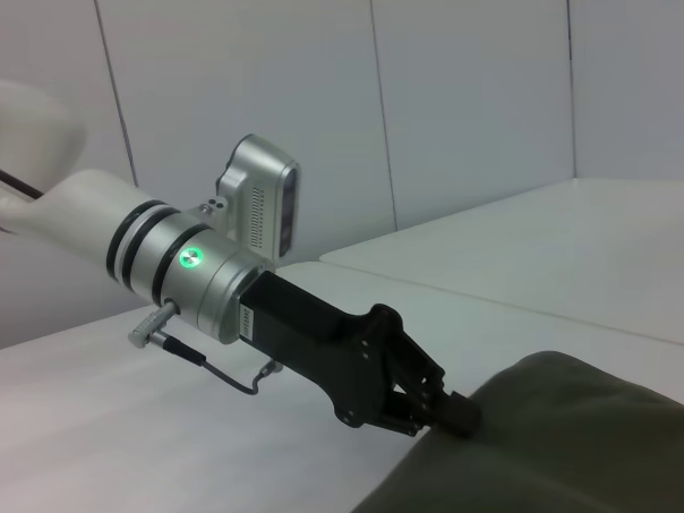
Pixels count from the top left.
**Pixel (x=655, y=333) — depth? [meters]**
It's roughly 0.570 meters from the lens.

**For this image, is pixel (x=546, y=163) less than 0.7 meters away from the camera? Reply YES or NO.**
NO

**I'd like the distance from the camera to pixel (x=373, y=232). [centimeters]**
It's about 110.0 centimeters away.

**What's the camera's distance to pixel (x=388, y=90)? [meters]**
That's 1.073 meters.

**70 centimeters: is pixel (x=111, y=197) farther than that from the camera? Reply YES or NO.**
NO

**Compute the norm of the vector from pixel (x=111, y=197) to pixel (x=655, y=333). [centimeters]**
Best guess: 43.7 centimeters.

